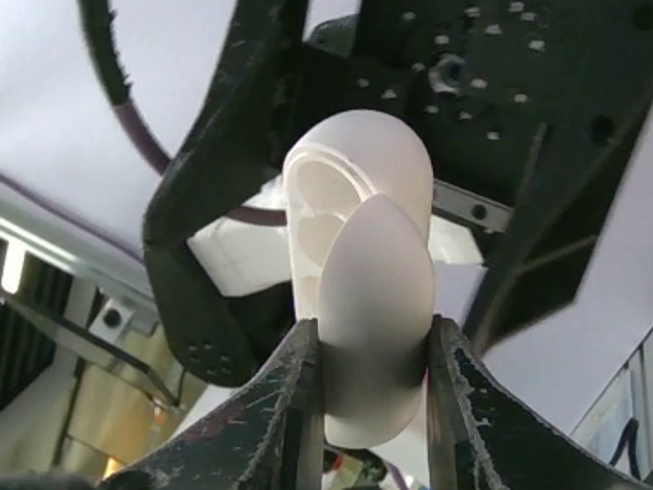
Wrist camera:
Estimate the distance between the camera and the point at (490, 122). In millimeters, please.
=> Approximately 248 mm
i need the depth for the point at (377, 208)
In millimeters, please.
=> Approximately 122 mm
Which sits closer to the camera, the point at (203, 489) or the point at (186, 171), in this frame?
=> The point at (203, 489)
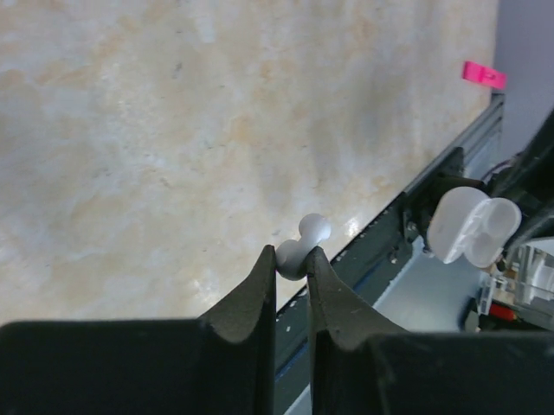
Estimate the distance between the camera and the point at (45, 237). In millimeters, please.
=> Approximately 199 mm
i need the depth for the point at (3, 157)
In millimeters, please.
=> Approximately 178 mm
Which sits closer to the camera, the point at (472, 118) or the point at (154, 315), in this frame?
=> The point at (154, 315)
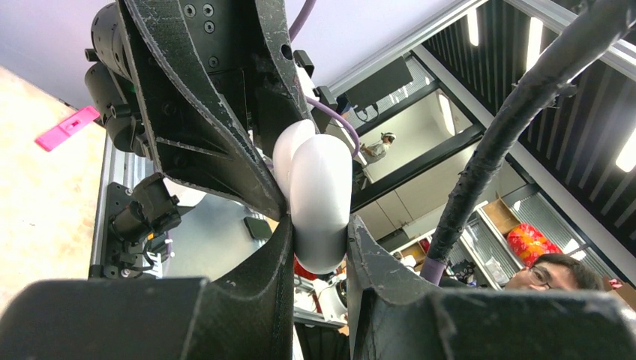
Estimate the distance between the camera and the point at (64, 205). In millimeters, please.
=> Approximately 510 mm
i need the depth for the point at (79, 101)
In millimeters, please.
=> Approximately 668 mm
Which sits closer to the camera, the point at (493, 282) or the point at (361, 184), in this frame?
=> The point at (493, 282)
